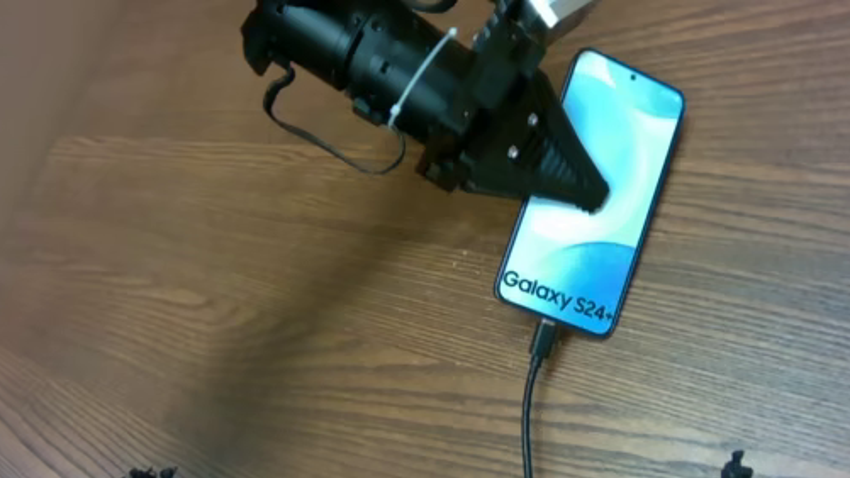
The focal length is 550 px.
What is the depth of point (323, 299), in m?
0.439
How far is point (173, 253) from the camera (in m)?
0.551
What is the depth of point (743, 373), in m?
0.289
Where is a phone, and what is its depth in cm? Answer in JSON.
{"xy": [572, 253], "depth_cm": 32.3}
